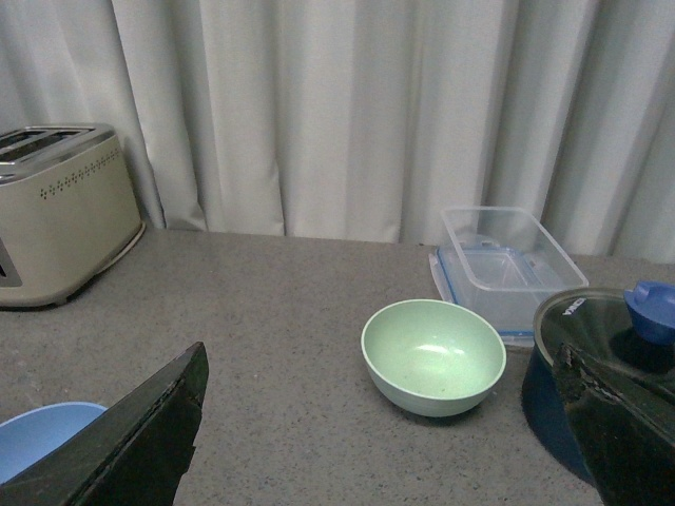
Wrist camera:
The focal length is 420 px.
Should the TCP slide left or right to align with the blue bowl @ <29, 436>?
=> Left.
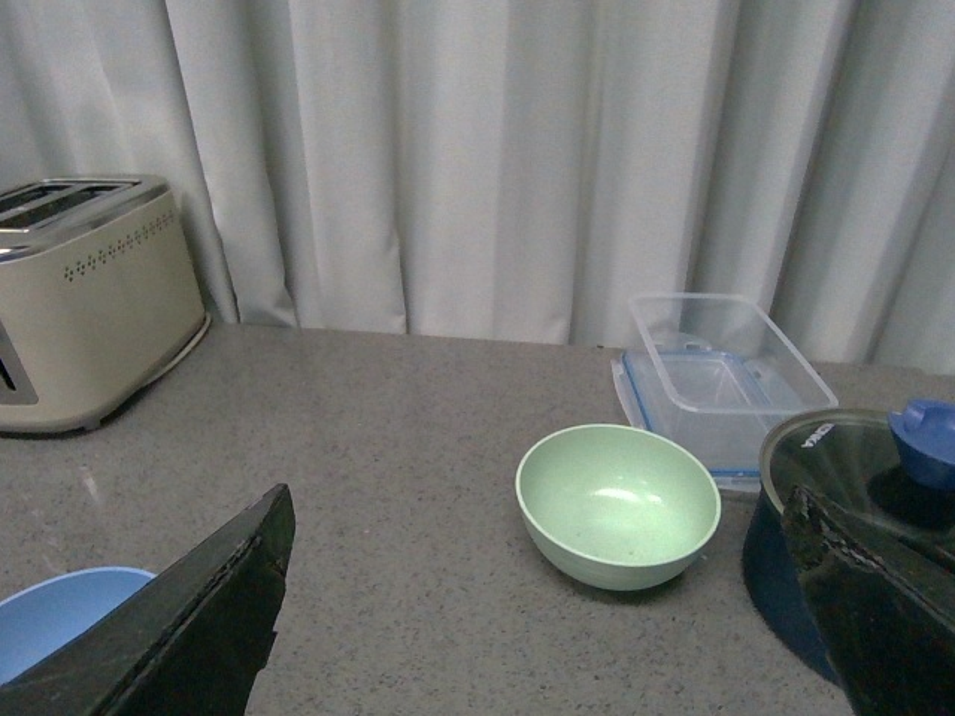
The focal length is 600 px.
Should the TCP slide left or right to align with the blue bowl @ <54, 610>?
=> Left.
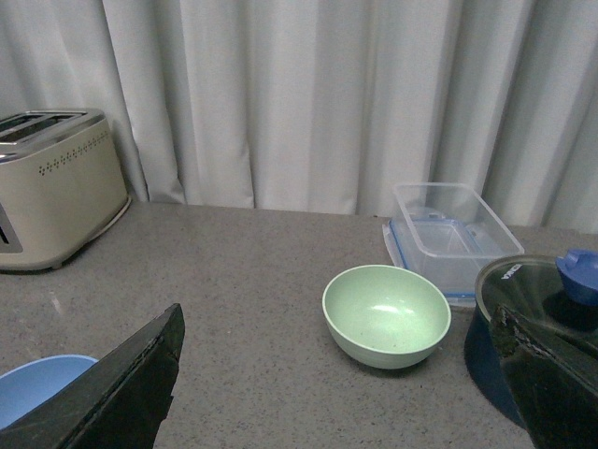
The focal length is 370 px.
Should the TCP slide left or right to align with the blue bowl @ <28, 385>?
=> Left.
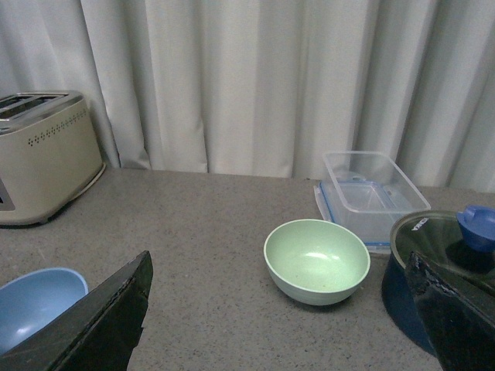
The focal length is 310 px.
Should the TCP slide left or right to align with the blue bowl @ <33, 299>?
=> Left.
